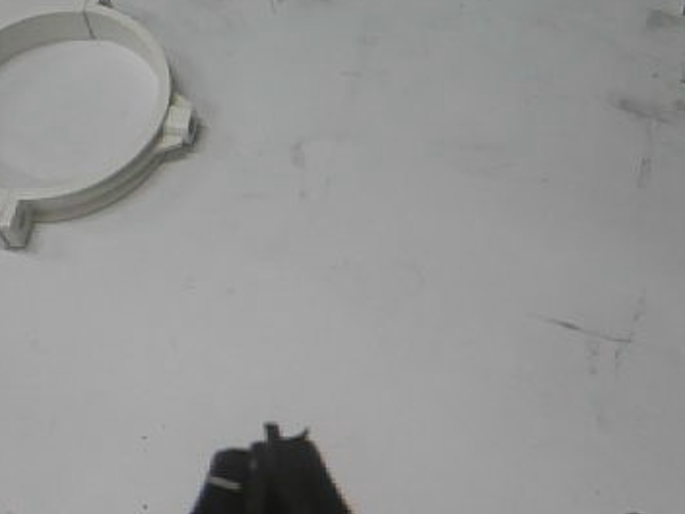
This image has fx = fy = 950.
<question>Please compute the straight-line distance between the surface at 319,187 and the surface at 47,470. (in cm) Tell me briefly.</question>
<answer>Around 17.7 centimetres.</answer>
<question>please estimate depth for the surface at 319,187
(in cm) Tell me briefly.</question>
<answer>45.2 centimetres.</answer>
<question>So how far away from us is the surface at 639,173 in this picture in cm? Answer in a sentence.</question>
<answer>The surface at 639,173 sits about 45.1 centimetres away.</answer>
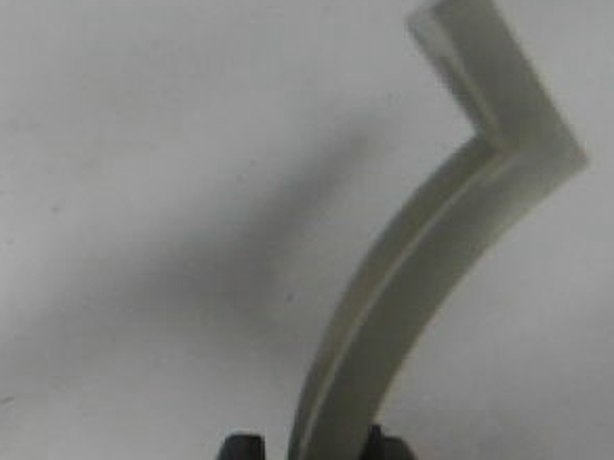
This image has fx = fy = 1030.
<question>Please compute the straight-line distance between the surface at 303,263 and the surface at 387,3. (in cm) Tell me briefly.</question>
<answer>Around 5.1 centimetres.</answer>
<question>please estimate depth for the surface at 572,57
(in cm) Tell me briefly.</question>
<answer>19.4 centimetres.</answer>
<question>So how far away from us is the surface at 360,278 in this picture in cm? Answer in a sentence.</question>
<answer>The surface at 360,278 sits about 18.8 centimetres away.</answer>
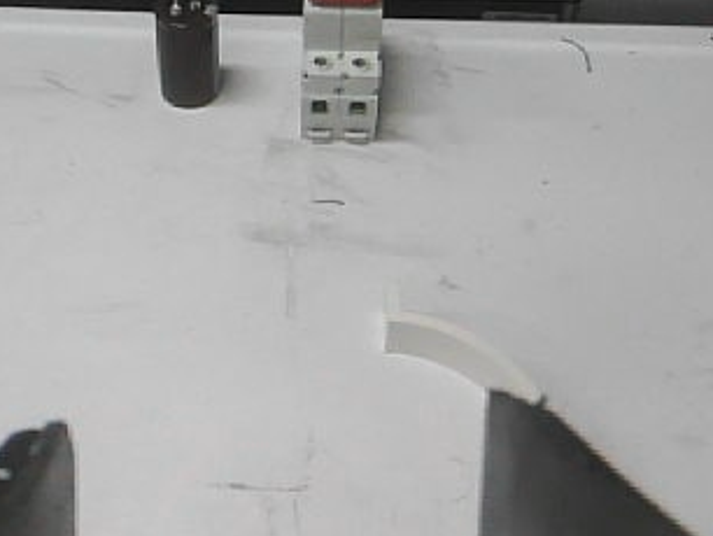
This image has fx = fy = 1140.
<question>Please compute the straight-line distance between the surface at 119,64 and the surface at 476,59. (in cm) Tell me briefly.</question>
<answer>Around 17.9 centimetres.</answer>
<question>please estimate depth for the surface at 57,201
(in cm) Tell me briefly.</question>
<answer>50.2 centimetres.</answer>
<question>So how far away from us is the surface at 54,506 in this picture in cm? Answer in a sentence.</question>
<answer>The surface at 54,506 sits about 10.1 centimetres away.</answer>
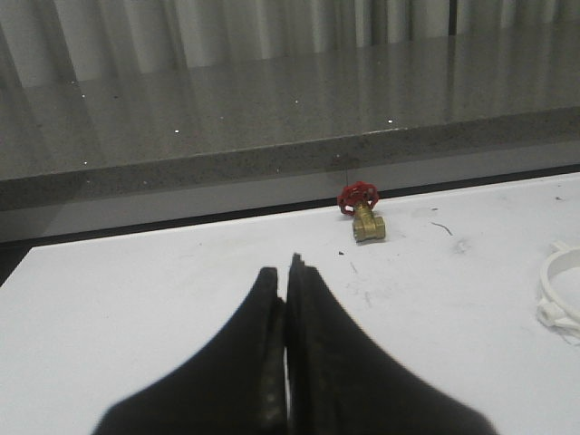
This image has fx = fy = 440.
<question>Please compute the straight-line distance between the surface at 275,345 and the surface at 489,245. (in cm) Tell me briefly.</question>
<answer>Around 44.4 centimetres.</answer>
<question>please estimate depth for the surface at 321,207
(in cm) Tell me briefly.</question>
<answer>58.9 centimetres.</answer>
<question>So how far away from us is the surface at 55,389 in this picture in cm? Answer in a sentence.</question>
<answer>The surface at 55,389 sits about 36.2 centimetres away.</answer>
